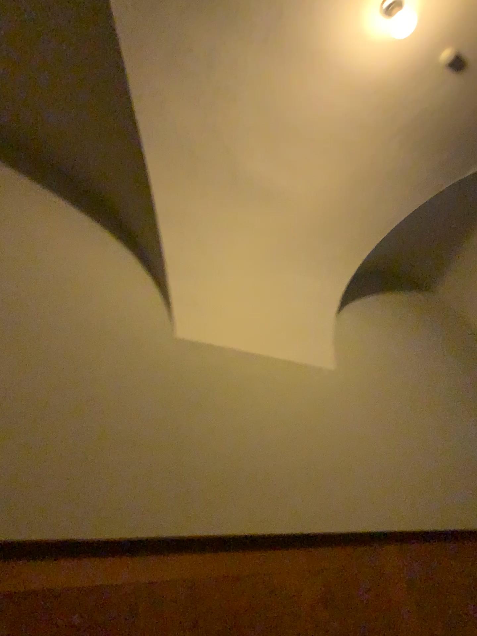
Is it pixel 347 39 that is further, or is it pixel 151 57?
pixel 347 39

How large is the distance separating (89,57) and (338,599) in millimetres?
3128

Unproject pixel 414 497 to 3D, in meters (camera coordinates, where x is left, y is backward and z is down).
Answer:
(-1.19, -3.56, 1.24)

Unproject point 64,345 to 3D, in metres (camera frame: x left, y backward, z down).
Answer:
(0.86, -2.65, 0.17)

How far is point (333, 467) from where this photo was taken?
3264mm

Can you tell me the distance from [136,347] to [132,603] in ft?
4.09

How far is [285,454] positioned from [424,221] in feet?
8.27

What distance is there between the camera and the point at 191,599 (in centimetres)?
229

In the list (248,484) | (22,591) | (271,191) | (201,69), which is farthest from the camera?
(271,191)

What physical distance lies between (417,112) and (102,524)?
320cm

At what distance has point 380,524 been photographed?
10.6 feet

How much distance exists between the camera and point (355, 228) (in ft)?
13.2

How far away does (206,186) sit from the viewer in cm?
335

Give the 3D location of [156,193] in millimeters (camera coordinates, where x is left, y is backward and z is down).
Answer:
(486, -3203, -708)

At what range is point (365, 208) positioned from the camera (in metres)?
4.00

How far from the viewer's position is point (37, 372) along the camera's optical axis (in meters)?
2.49

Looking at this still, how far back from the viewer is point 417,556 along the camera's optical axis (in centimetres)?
321

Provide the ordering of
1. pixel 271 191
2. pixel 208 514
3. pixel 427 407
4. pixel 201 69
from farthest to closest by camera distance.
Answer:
pixel 427 407 > pixel 271 191 > pixel 201 69 > pixel 208 514

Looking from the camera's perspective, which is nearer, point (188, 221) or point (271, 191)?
point (188, 221)

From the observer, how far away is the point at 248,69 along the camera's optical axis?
3.12 m

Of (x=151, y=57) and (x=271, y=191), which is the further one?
(x=271, y=191)

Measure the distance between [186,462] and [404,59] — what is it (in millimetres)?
2741

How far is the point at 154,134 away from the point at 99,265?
2.72 feet
